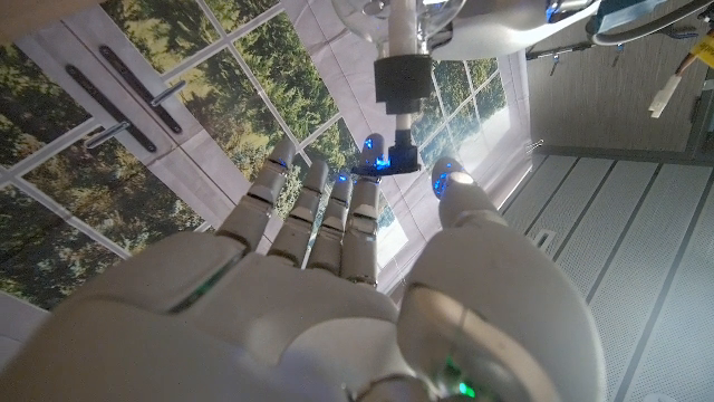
distance camera point (614, 361)
957 millimetres
Which of point (643, 275) and point (355, 152) is the camera farther from?
point (643, 275)
please estimate depth for point (193, 79)
388 millimetres
